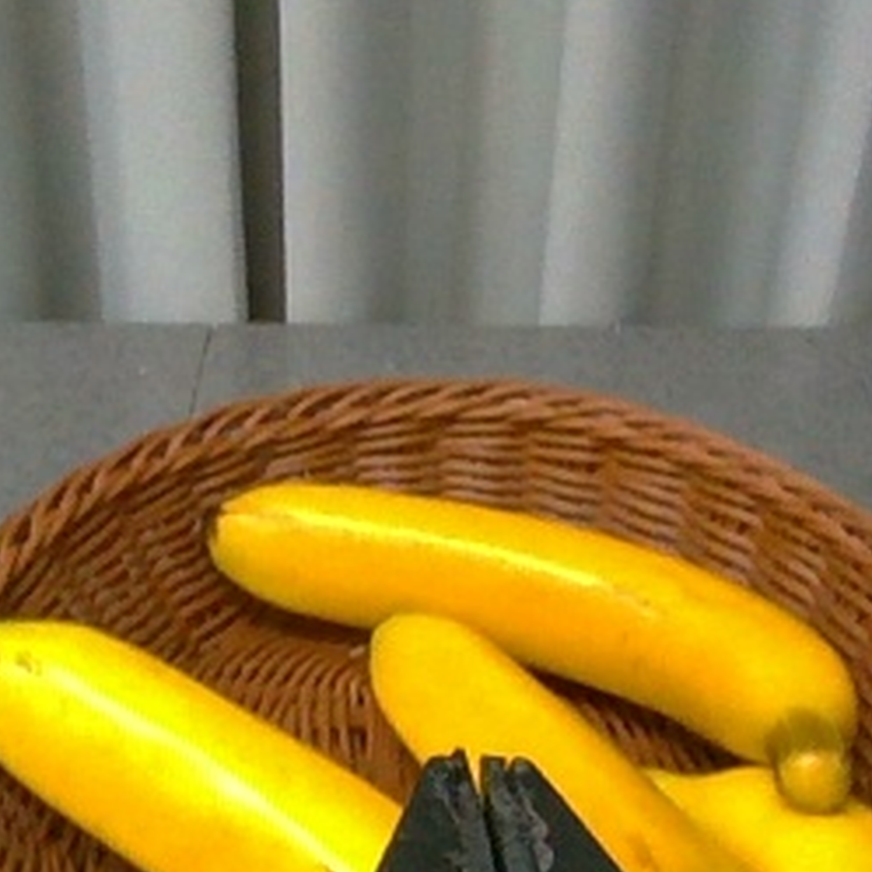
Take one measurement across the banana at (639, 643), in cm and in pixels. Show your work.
True size ≈ 17.3 cm
Edge pixels: (243, 490), (854, 727)
Size in the image = √((854 − 243)² + (727 − 490)²) = 655 px
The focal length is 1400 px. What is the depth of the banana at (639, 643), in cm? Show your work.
Distance from the camera = focal length × true size ÷ size in the image = 1400 × 17.3 ÷ 655 = 37.0 cm
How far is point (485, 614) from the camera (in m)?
0.379
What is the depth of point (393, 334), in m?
0.631
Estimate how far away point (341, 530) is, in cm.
38.7
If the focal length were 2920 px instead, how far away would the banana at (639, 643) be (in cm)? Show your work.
Distance from the camera = focal length × true size ÷ size in the image = 2920 × 17.3 ÷ 655 = 77.1 cm
